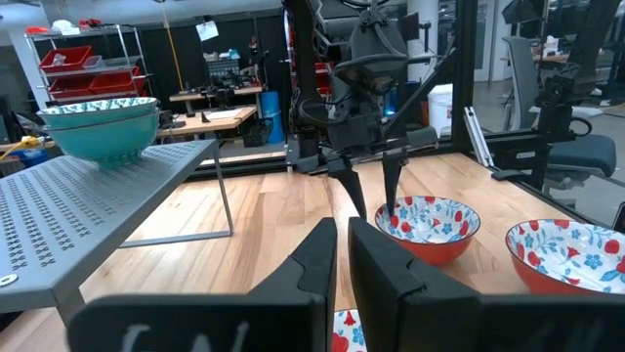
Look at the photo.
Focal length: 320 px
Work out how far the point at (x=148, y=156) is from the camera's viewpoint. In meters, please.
I'd say 0.395 m.
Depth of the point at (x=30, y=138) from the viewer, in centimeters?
I'd estimate 208.5 cm.
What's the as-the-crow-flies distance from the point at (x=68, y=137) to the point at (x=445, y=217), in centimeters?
44.3 cm
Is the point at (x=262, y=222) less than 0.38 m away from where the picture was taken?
no
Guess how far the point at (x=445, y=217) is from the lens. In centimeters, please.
I'd say 41.5 cm.
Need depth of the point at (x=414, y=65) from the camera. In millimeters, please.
Around 3745 mm.
